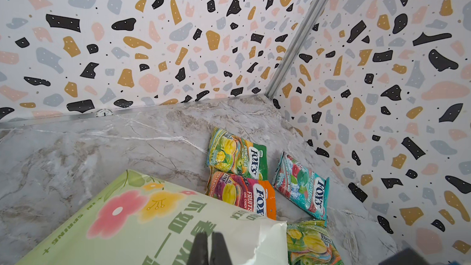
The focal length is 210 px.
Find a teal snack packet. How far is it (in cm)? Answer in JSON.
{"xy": [299, 183], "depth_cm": 52.8}
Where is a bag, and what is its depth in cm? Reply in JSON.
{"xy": [246, 192], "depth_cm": 46.0}
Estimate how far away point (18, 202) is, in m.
0.350
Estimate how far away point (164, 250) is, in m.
0.165
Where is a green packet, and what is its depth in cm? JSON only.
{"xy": [236, 156], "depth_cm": 52.4}
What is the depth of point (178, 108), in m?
0.623
